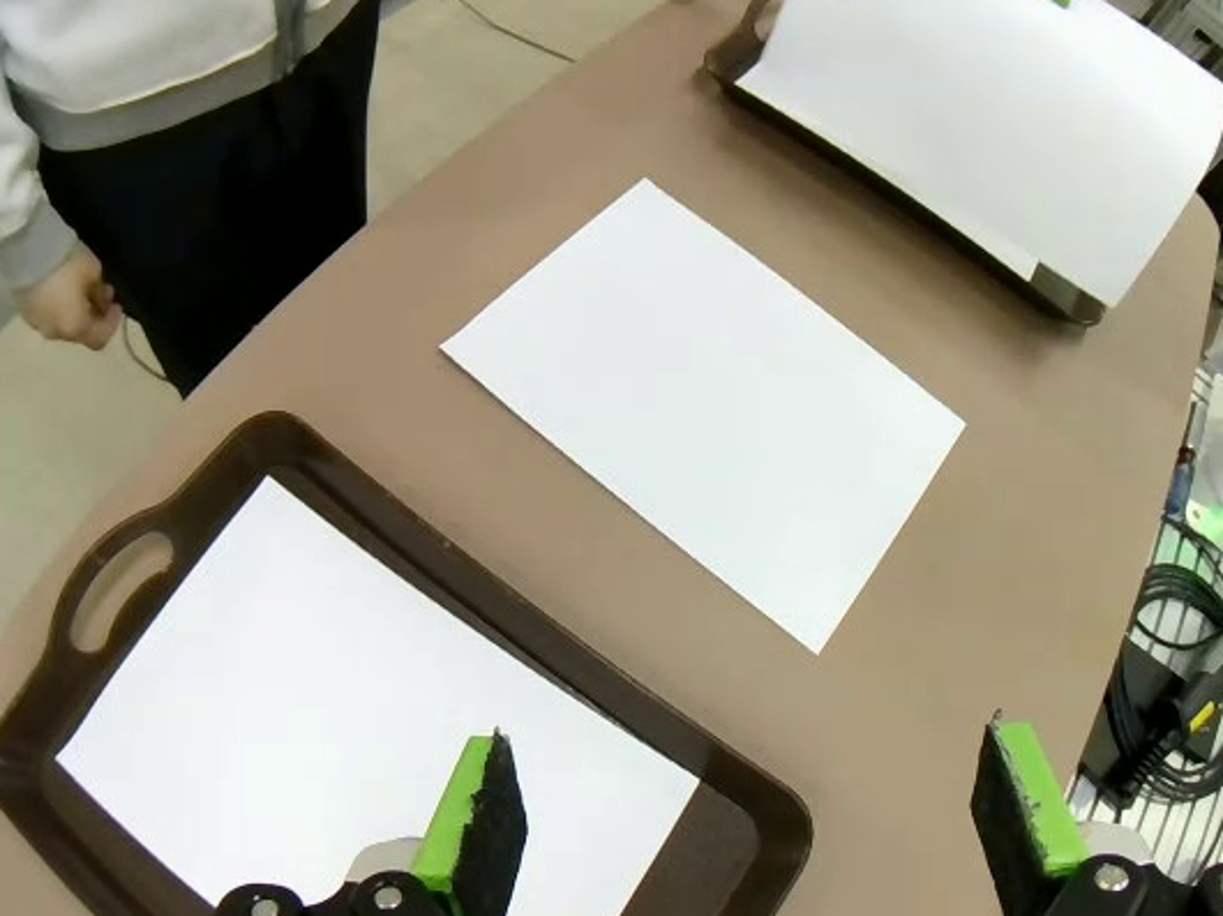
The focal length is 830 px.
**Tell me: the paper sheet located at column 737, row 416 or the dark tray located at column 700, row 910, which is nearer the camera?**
the dark tray

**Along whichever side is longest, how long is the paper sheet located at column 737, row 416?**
29.5 cm

